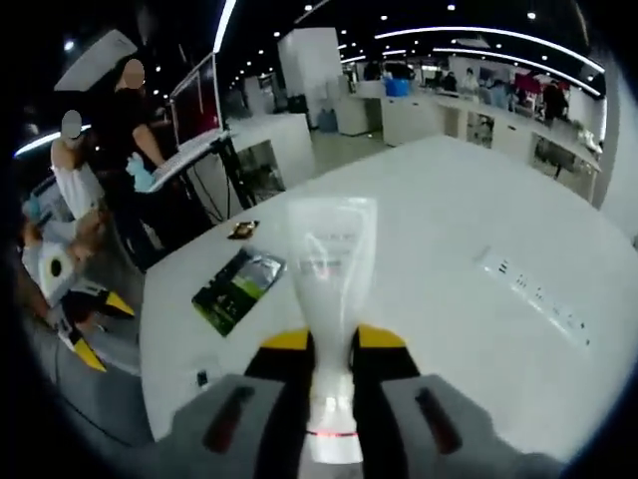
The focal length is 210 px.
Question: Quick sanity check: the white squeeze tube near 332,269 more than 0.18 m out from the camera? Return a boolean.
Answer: false

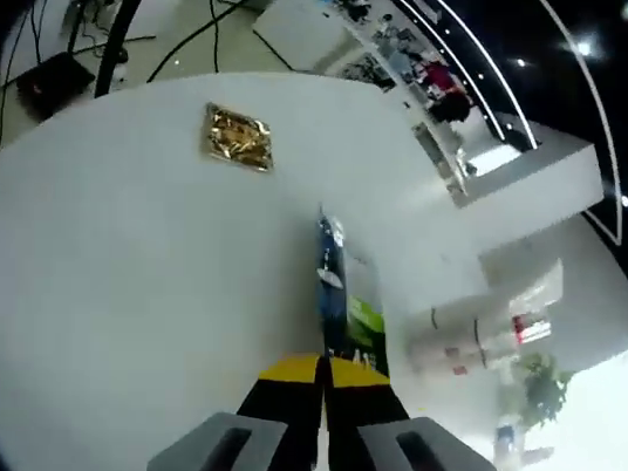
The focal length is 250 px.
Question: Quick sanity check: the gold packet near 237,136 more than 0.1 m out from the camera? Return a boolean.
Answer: true

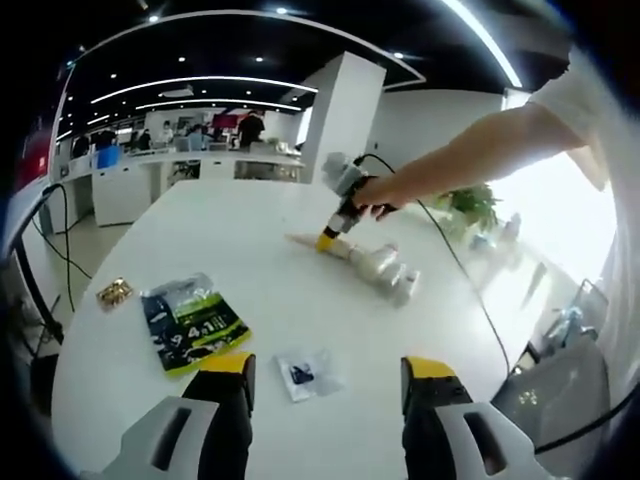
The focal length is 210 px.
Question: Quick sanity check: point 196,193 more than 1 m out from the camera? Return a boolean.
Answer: false

